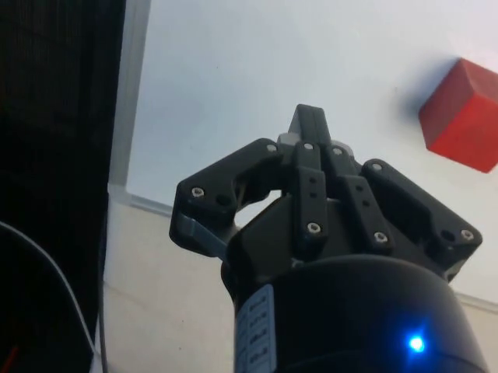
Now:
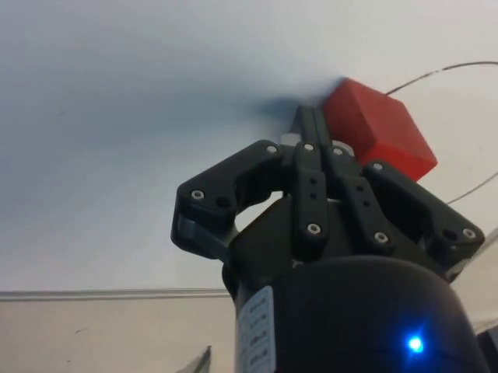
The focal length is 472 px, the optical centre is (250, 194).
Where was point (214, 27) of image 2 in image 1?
out of view
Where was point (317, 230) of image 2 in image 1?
moved
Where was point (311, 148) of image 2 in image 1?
moved
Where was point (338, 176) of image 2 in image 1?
moved
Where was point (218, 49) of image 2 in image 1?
out of view
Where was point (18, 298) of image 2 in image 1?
hidden
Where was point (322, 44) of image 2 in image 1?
out of view
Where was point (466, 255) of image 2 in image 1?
on the gripper
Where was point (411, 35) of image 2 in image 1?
out of view
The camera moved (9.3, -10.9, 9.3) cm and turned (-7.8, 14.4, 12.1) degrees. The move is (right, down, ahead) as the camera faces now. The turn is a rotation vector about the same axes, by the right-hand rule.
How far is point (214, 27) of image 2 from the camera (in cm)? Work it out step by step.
Same point in image 1: out of view, so can't triangulate
Depth ≈ 23.5 cm
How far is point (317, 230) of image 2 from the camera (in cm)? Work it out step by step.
Same point in image 1: it moved, so can't triangulate
Depth ≈ 13.6 cm
